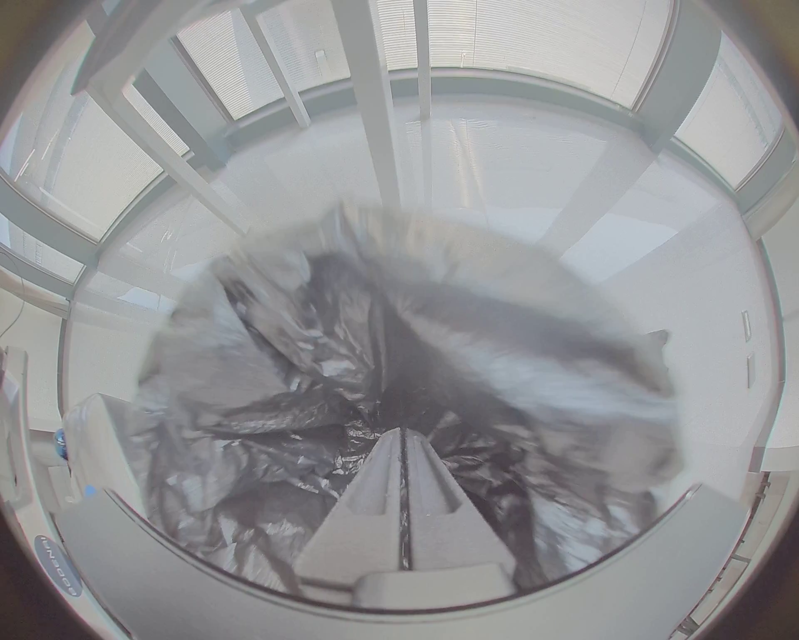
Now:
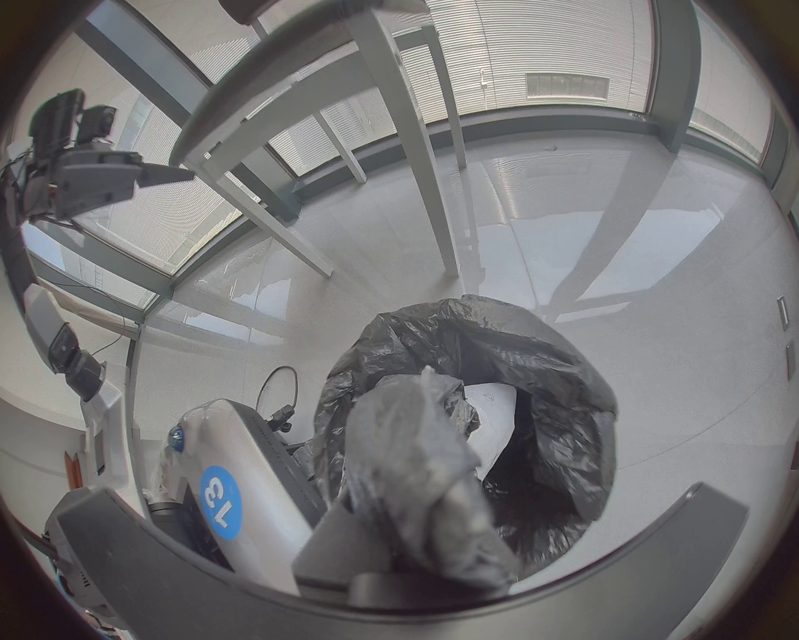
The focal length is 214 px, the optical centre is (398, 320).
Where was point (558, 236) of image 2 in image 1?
[530, 204]
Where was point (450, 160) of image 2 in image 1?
[411, 109]
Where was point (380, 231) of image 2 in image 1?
[314, 180]
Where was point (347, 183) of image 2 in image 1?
[287, 127]
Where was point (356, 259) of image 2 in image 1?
[281, 212]
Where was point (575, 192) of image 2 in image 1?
[552, 163]
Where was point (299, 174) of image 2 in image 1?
[234, 117]
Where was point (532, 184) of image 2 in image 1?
[503, 146]
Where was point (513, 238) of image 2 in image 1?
[477, 198]
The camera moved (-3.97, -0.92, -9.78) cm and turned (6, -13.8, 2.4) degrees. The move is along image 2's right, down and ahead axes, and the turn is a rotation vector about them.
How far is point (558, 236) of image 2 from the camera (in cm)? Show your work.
In image 1: (530, 204)
Lens distortion: too large to triangulate
Depth by eye ≈ 36.8 cm
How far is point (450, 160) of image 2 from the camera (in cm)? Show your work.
In image 1: (411, 109)
Lens distortion: too large to triangulate
Depth by eye ≈ 54.4 cm
